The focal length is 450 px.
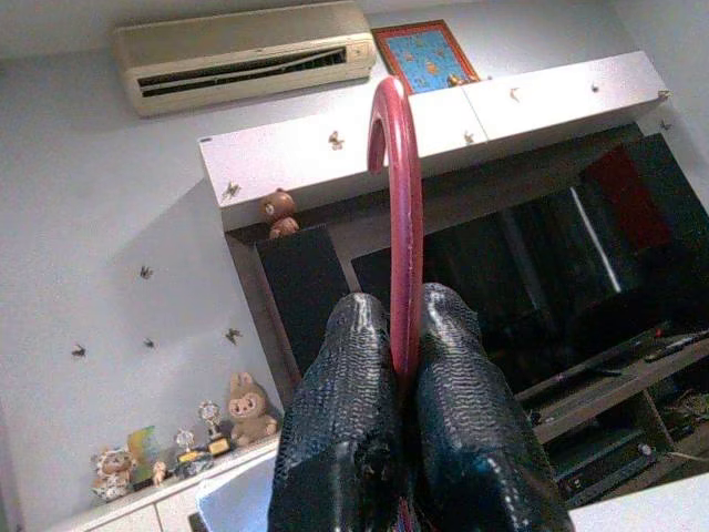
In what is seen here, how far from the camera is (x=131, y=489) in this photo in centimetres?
120.8

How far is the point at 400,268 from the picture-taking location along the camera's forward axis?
0.067 m

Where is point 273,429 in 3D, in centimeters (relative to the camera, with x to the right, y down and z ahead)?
(-23.1, 48.3, 128.1)

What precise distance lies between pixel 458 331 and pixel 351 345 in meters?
0.018

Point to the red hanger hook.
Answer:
[400, 201]

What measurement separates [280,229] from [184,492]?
689 millimetres

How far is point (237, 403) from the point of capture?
1296 mm

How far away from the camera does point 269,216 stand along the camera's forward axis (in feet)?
4.205

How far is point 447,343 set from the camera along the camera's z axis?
0.070m

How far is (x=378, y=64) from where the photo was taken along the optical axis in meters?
1.858

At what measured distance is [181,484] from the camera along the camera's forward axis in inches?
40.30

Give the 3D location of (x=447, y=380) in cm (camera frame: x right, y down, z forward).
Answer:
(1.3, 1.7, 6.3)

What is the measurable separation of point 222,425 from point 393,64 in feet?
4.988

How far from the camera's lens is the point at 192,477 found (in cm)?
104.1
